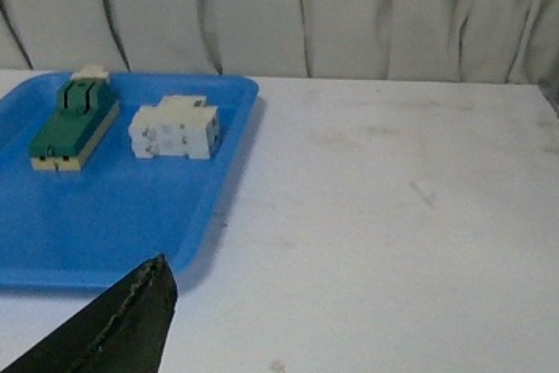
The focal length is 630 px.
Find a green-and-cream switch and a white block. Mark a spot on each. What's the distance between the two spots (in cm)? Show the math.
Green-and-cream switch: at (72, 123), depth ≈ 60.9 cm
White block: at (176, 129), depth ≈ 60.0 cm
Gap across the image ≈ 10.5 cm
Depth gap = 60.9 - 60.0 = 0.9 cm
Distance = √(gap across the image² + depth gap²) = √(10.5² + 0.9²) = 10.5 cm
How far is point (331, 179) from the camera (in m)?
0.59
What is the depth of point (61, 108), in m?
0.63
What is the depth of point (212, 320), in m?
0.44
